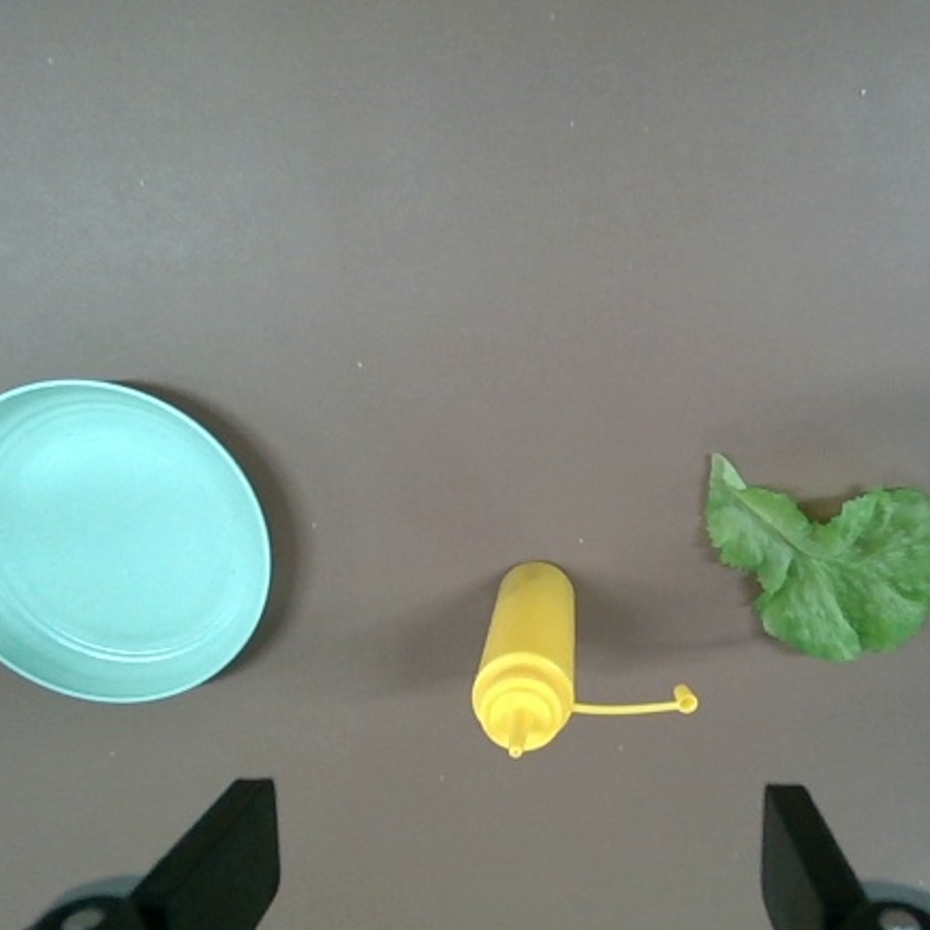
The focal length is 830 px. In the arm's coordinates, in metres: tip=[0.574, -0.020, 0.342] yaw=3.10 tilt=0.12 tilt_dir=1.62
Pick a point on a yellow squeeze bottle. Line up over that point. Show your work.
Yellow squeeze bottle: at (524, 659)
Going straight down, the gripper lands at: (551, 468)
Gap right in the picture ≈ -0.012 m
Gap up in the picture ≈ -0.064 m
Picture right, in the arm's axes = (cos(yaw), sin(yaw)) = (cos(3.10), sin(3.10)) = (-0.999, 0.042)
Picture up, in the arm's axes = (-sin(yaw), cos(yaw)) = (-0.042, -0.999)
Move = gap right × picture right + gap up × picture up = -0.012 × (-0.999, 0.042) + (-0.064) × (-0.042, -0.999) = (0.015, 0.063) m
Goal = tip + move = (0.574, -0.020) + (0.015, 0.063) = (0.589, 0.043) m
Length of the move = √(0.015² + 0.063²) = 0.065 m
Lined up to begin with (within 0.02 m)? 0.065 ≥ 0.02, so no
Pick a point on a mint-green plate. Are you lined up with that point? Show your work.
Mint-green plate: at (97, 539)
Going straight down, the gripper lands at: (551, 468)
Gap right in the picture ≈ -0.277 m
Gap up in the picture ≈ -0.039 m
Picture right, in the arm's axes = (cos(yaw), sin(yaw)) = (cos(3.10), sin(3.10)) = (-0.999, 0.042)
Picture up, in the arm's axes = (-sin(yaw), cos(yaw)) = (-0.042, -0.999)
Move = gap right × picture right + gap up × picture up = -0.277 × (-0.999, 0.042) + (-0.039) × (-0.042, -0.999) = (0.278, 0.027) m
Goal = tip + move = (0.574, -0.020) + (0.278, 0.027) = (0.852, 0.007) m
Length of the move = √(0.278² + 0.027²) = 0.279 m
Lined up (within 0.02 m)? 0.279 ≥ 0.02, so no
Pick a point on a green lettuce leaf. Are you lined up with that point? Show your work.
Green lettuce leaf: at (837, 565)
Going straight down, the gripper lands at: (551, 468)
Gap right in the picture ≈ 0.172 m
Gap up in the picture ≈ -0.060 m
Picture right, in the arm's axes = (cos(yaw), sin(yaw)) = (cos(3.10), sin(3.10)) = (-0.999, 0.042)
Picture up, in the arm's axes = (-sin(yaw), cos(yaw)) = (-0.042, -0.999)
Move = gap right × picture right + gap up × picture up = 0.172 × (-0.999, 0.042) + (-0.060) × (-0.042, -0.999) = (-0.169, 0.067) m
Goal = tip + move = (0.574, -0.020) + (-0.169, 0.067) = (0.405, 0.047) m
Length of the move = √((-0.169)² + 0.067²) = 0.182 m
Lined up (within 0.02 m)? 0.182 ≥ 0.02, so no
